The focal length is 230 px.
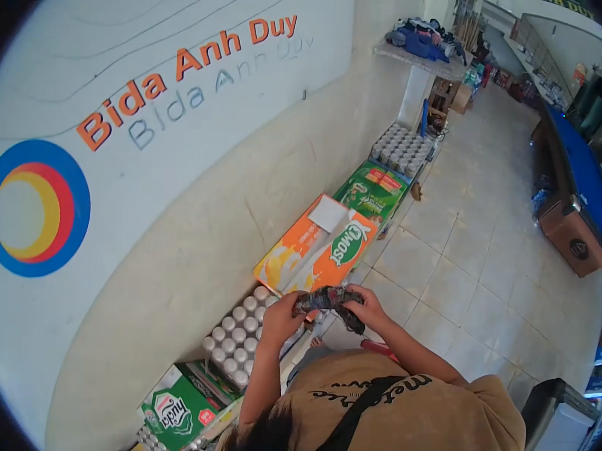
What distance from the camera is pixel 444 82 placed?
1365mm

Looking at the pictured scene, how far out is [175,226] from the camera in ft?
1.205

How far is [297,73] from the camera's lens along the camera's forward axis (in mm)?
361

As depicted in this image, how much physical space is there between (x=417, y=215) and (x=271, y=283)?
4.354 feet

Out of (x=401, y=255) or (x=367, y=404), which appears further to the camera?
(x=401, y=255)

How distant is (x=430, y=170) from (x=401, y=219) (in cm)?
66.3

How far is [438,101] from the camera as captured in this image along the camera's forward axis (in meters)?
1.563

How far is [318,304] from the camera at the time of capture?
0.457 metres

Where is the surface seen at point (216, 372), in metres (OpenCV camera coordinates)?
(-0.373, 0.631, 0.799)

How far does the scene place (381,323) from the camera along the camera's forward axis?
40.8 centimetres

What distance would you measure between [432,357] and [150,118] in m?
0.607

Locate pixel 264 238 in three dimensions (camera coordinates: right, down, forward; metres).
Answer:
(-0.117, 0.043, 0.743)

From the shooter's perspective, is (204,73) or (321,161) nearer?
(204,73)

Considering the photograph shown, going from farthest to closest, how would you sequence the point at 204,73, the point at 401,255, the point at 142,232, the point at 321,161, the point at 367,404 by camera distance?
the point at 401,255
the point at 321,161
the point at 142,232
the point at 204,73
the point at 367,404

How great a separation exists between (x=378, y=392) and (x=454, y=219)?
1749 mm

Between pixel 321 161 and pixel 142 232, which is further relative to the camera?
pixel 321 161

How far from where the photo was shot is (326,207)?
2.866 feet

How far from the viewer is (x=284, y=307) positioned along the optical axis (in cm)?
46.3

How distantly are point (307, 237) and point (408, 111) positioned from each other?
1017mm

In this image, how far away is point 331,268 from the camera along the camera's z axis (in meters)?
0.786

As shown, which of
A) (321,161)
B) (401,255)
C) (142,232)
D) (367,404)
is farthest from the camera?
(401,255)

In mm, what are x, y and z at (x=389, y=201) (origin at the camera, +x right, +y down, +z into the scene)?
(415, -117, 1032)

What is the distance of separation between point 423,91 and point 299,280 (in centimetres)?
118.7
